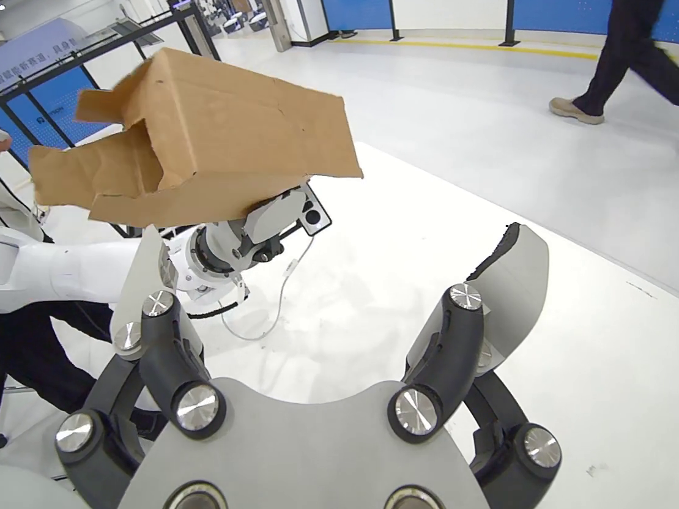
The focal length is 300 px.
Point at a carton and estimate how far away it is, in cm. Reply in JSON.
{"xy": [220, 134], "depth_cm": 16.6}
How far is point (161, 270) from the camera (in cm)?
10.6
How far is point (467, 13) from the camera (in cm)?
255.6
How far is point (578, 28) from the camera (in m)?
1.936
